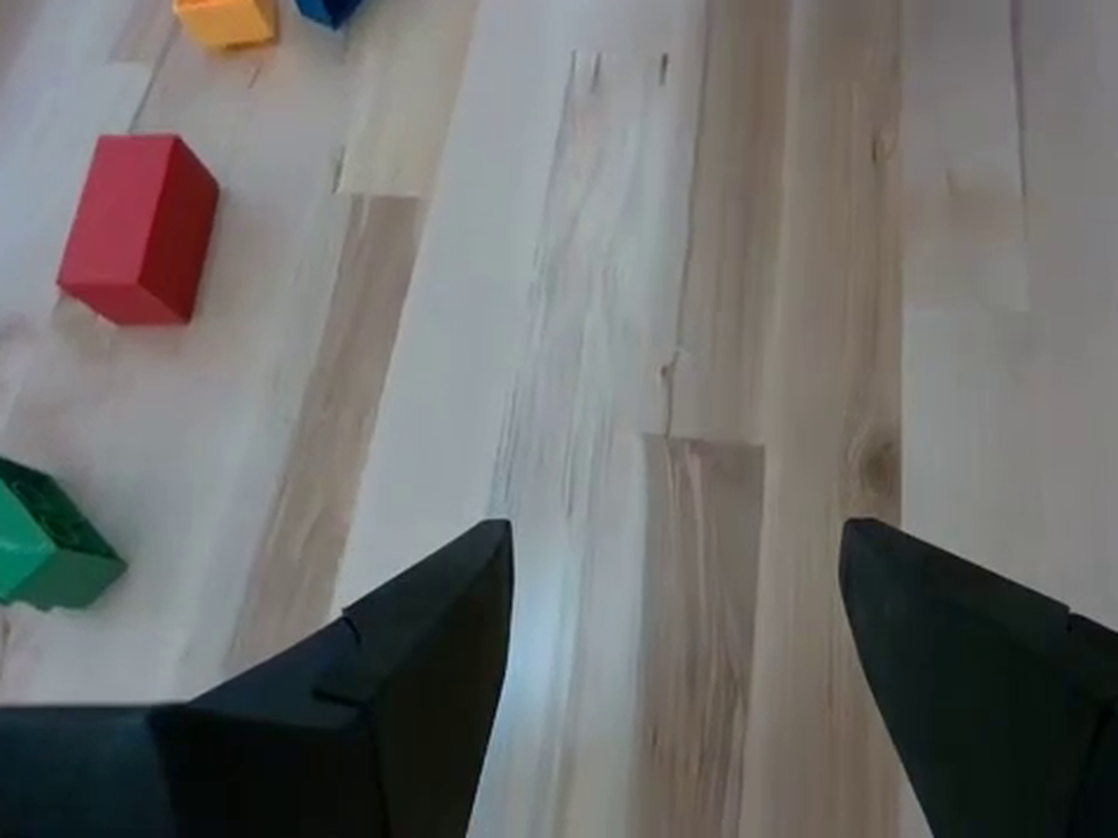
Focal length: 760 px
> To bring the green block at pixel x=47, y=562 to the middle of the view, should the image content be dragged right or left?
right
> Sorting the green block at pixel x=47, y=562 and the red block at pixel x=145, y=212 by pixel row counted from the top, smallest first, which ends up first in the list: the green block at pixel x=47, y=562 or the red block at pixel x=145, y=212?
the red block
